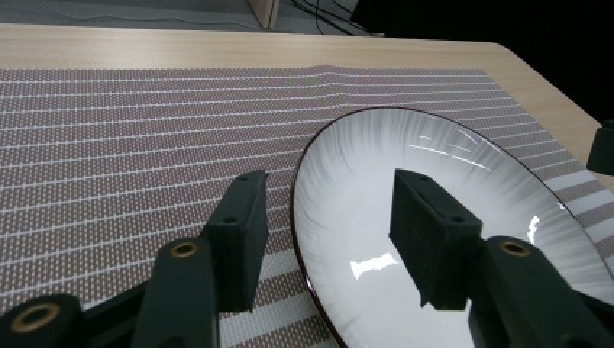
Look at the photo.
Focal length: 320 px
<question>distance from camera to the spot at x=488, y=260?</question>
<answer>2.5 inches</answer>
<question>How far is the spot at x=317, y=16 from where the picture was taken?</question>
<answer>68.6 inches</answer>
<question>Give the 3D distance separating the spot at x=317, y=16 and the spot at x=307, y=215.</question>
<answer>71.6 inches</answer>
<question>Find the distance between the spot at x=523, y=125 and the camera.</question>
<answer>12.5 inches</answer>
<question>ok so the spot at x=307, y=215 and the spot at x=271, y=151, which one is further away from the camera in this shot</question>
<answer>the spot at x=271, y=151</answer>
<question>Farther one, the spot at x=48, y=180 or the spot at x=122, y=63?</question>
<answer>the spot at x=122, y=63</answer>
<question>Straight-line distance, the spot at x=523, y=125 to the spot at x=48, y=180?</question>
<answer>15.3 inches</answer>
